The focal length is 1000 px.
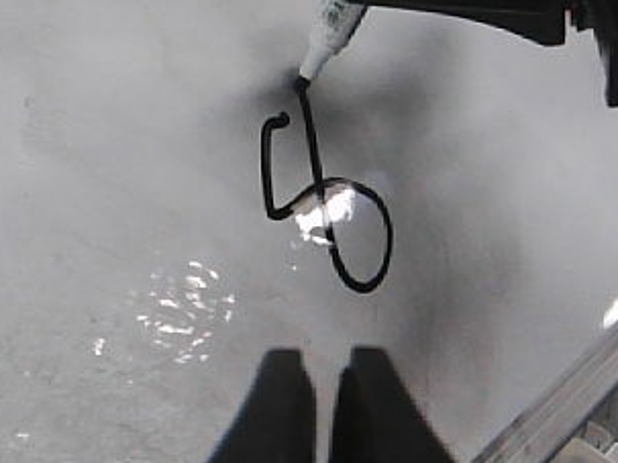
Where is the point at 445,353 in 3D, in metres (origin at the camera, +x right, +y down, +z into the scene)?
(0.052, 0.046, 0.387)

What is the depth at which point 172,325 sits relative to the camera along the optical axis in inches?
12.09

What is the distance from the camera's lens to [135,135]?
31.3cm

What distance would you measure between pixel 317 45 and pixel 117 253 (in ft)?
0.349

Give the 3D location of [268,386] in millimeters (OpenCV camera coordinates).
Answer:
(-4, 15, 102)

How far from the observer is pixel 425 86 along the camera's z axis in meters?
0.416

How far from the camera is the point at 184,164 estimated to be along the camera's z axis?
0.323 m

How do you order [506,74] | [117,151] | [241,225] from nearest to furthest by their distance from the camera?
[117,151], [241,225], [506,74]

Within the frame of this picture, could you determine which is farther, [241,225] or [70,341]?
[241,225]

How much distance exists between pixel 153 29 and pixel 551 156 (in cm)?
21.9

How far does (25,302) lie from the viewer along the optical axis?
0.910 feet

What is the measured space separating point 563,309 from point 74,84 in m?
0.245

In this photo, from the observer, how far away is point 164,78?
325 millimetres

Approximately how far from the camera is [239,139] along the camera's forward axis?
341mm

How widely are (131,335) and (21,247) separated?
0.136 feet

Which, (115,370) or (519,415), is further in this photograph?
(519,415)

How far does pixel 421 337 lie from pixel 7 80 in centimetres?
17.8

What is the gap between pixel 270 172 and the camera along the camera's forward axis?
34.8cm

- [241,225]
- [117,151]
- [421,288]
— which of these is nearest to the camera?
[117,151]

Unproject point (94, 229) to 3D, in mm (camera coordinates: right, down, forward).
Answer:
(-62, -1, 296)

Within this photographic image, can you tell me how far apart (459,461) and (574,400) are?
0.075 m

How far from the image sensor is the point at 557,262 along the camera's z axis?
45.0 centimetres

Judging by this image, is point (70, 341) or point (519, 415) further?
point (519, 415)
